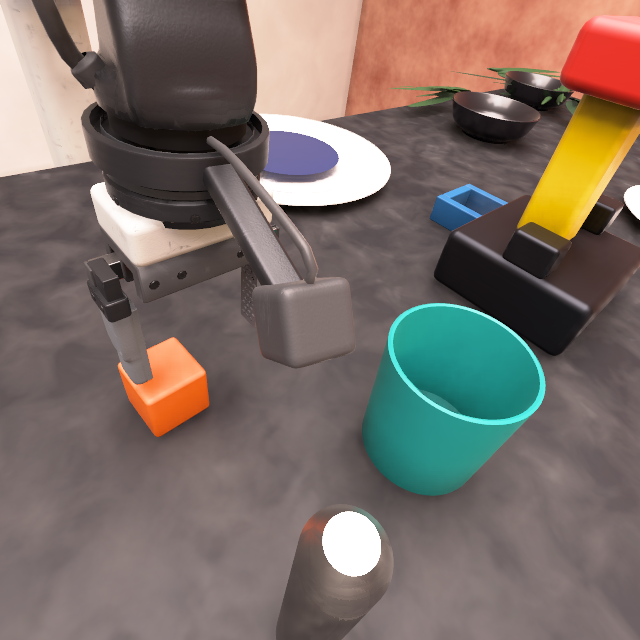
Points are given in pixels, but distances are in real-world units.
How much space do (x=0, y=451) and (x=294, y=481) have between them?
177 millimetres

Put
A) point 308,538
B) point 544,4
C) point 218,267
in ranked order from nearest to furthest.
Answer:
point 308,538
point 218,267
point 544,4

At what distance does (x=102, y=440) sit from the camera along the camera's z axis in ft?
0.838

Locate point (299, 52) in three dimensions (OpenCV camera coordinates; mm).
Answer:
(-130, -1698, 2573)

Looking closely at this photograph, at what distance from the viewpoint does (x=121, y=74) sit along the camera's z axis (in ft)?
0.400

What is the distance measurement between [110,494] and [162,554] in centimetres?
4.8

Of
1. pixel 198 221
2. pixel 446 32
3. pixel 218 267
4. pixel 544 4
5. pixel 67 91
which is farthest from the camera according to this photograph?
pixel 446 32

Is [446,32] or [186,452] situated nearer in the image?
[186,452]

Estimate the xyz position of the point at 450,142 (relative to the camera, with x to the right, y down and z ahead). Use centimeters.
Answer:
(23.6, -32.1, 73.4)

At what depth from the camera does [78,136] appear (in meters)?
0.633

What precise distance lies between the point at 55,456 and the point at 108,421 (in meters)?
0.034

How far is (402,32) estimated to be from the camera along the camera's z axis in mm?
2550

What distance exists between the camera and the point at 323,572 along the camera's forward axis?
106 mm

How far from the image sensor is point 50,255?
37.5 centimetres

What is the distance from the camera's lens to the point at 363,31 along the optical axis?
2.746 m

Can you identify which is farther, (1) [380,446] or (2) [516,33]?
(2) [516,33]

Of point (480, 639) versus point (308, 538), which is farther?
point (480, 639)

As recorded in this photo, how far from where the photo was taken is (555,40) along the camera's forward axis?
199.7 centimetres

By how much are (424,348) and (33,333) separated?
0.955ft

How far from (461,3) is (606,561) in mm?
2817

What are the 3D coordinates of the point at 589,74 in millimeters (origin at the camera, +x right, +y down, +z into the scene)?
(190, -173, 285)

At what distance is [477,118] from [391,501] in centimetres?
69.7

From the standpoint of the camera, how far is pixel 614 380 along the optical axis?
0.351m
